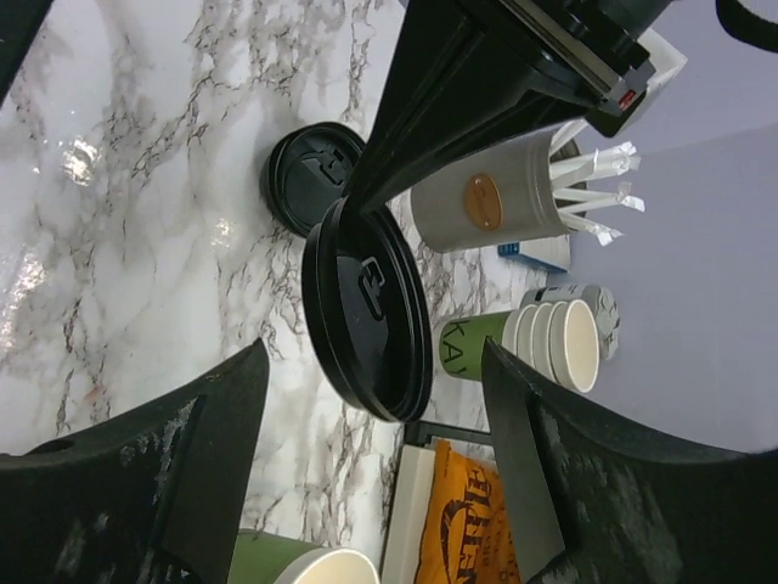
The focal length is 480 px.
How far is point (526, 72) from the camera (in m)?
0.141
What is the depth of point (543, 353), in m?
0.434
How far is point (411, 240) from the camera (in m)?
0.521
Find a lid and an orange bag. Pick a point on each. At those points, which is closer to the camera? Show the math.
Lid: at (306, 170), depth ≈ 37.8 cm
Orange bag: at (466, 540), depth ≈ 44.7 cm
Comparison: 37.8 < 44.7
Answer: lid
